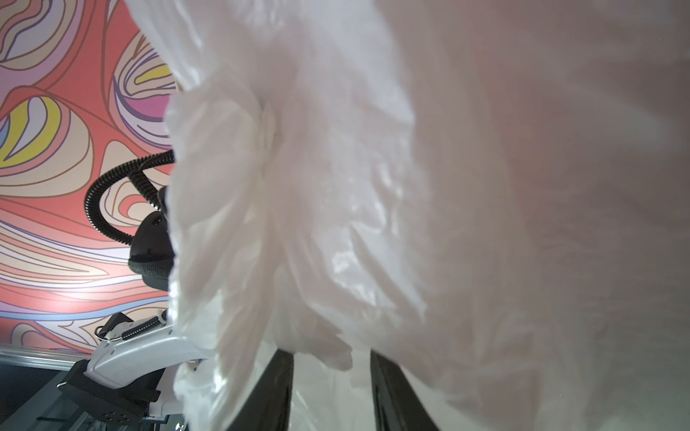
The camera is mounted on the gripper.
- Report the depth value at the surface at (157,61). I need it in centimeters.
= 58.4
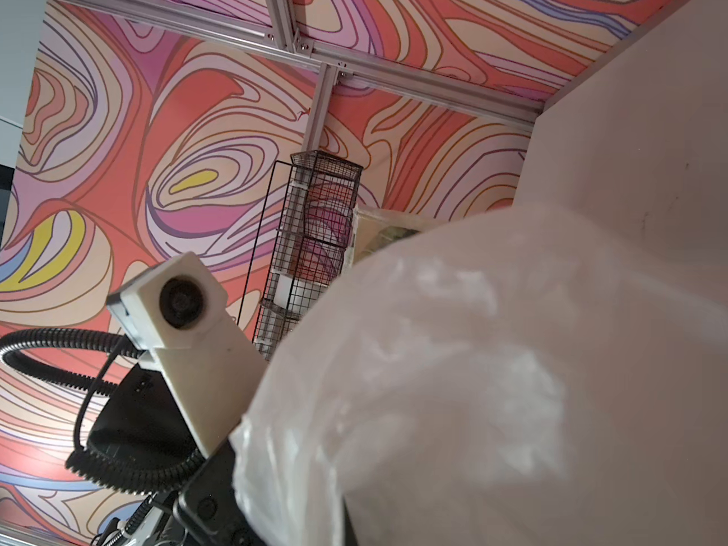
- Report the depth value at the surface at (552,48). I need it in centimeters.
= 58.3
